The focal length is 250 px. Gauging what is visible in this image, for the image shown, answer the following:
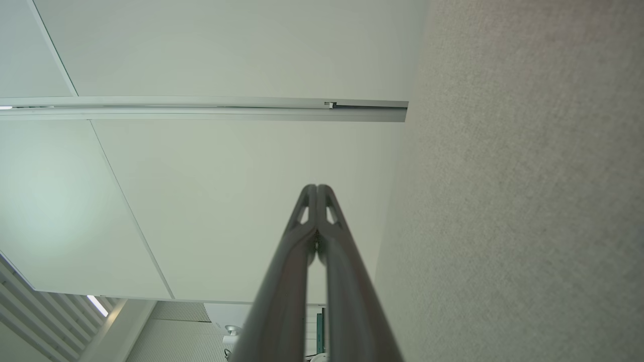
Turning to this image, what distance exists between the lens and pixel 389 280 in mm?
490

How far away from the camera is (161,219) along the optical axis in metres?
0.989

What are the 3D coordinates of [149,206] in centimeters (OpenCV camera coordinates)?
(-67.3, 11.3, 95.4)

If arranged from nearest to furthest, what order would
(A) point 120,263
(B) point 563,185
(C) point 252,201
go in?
1. (B) point 563,185
2. (C) point 252,201
3. (A) point 120,263

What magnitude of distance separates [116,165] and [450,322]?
1069mm

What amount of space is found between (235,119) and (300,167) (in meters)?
0.256

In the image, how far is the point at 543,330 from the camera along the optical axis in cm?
15.1

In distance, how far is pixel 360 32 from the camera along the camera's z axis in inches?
24.48

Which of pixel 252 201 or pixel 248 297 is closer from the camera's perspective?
pixel 252 201

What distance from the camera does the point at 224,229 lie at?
1.002 m

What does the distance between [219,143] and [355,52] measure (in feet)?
1.639

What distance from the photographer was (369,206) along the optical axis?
3.049ft

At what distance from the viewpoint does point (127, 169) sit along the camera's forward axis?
868mm

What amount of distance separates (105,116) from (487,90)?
0.996 metres

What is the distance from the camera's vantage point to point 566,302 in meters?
0.136

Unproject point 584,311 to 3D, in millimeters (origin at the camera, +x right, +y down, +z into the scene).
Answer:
(145, 74, 127)

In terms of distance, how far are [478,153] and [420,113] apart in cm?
15.1

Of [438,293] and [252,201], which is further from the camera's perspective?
[252,201]

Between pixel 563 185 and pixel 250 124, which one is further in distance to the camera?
pixel 250 124

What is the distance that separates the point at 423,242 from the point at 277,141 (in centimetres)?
58.0

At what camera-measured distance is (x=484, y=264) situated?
0.204 m

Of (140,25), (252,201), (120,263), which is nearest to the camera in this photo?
(140,25)

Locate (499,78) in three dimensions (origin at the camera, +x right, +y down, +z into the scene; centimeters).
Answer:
(13.8, -7.7, 18.7)
